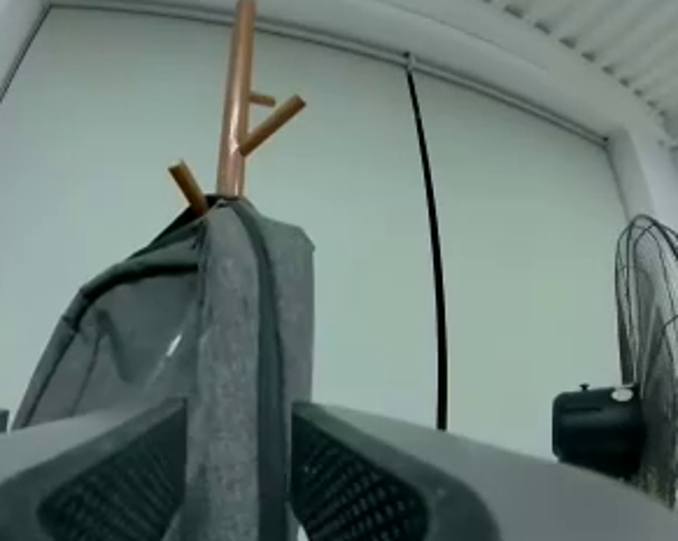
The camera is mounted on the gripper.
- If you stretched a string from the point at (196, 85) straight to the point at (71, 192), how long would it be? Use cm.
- approximately 63.1 centimeters
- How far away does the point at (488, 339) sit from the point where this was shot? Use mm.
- approximately 1371 millimeters
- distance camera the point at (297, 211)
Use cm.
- approximately 117.6 centimeters
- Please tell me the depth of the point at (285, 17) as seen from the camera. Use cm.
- approximately 135.2 centimeters
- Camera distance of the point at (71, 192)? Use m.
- approximately 0.878 meters
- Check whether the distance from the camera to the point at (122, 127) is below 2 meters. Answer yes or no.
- yes
